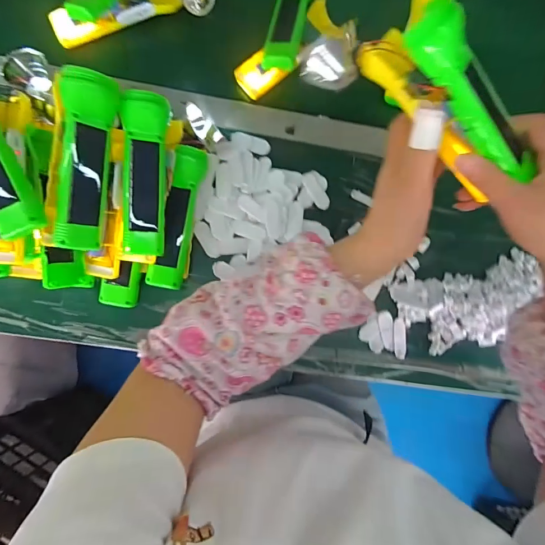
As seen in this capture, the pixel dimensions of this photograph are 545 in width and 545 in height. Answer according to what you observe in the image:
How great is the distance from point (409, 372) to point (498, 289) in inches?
6.53

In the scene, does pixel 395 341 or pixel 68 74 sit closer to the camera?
pixel 68 74

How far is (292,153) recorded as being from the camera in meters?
0.470

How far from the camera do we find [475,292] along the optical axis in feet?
1.540

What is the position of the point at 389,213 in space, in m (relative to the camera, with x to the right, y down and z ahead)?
(0.098, -0.049, 0.295)

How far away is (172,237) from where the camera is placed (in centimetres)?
41.9

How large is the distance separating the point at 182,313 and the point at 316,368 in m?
0.207

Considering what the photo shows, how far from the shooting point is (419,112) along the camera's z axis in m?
0.266

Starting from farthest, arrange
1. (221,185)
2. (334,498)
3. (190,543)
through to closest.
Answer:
(221,185), (334,498), (190,543)

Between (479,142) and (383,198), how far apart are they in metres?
0.080

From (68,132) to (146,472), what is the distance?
29.7cm

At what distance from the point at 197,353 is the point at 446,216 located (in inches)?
14.67

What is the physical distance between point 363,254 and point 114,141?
279 mm

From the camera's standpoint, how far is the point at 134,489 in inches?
8.51

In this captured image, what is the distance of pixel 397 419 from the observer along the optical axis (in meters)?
0.603

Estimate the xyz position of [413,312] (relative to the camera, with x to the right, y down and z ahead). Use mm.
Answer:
(186, 52, 467)

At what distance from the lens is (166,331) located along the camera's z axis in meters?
0.315

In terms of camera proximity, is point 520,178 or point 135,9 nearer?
point 520,178

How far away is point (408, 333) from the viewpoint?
46.8 cm

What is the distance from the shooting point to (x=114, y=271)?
391 mm

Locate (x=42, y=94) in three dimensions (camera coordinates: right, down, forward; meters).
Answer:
(-0.234, -0.181, 0.359)

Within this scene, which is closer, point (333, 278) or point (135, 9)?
point (333, 278)

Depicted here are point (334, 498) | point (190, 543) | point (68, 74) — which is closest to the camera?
point (190, 543)
